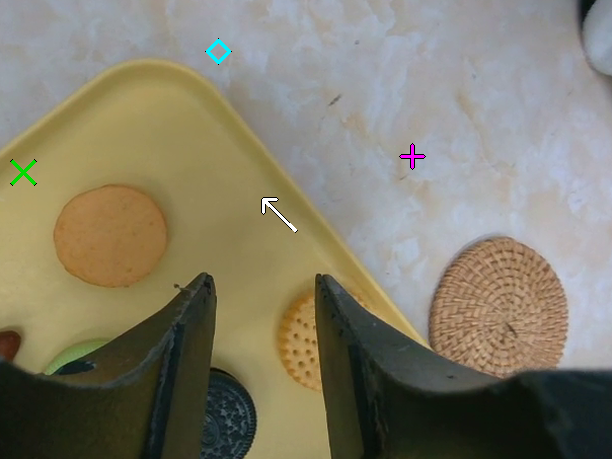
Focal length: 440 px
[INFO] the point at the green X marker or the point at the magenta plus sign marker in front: The point at the green X marker.
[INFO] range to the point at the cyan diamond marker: 20 cm.
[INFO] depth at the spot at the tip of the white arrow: 21 cm.
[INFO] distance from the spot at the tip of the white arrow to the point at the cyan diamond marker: 7 cm.
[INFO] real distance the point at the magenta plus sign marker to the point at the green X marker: 19 cm.
